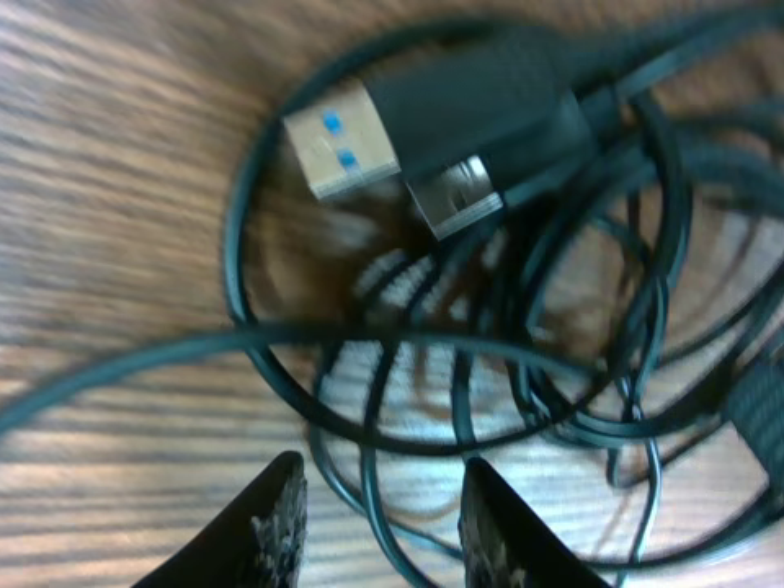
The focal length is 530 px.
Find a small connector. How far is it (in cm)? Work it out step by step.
Position in the image: (335, 131)
Endpoints: (324, 102), (359, 186)
Size in the image = sqrt((359 - 324)**2 + (186 - 102)**2) = 91 px
Physical size ~ 1.4 cm
Depth = focal length * physical size / size in the image = 530 * 1.4 / 91 = 8.2 cm
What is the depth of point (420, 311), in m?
0.107
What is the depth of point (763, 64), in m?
0.117
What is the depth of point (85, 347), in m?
0.085
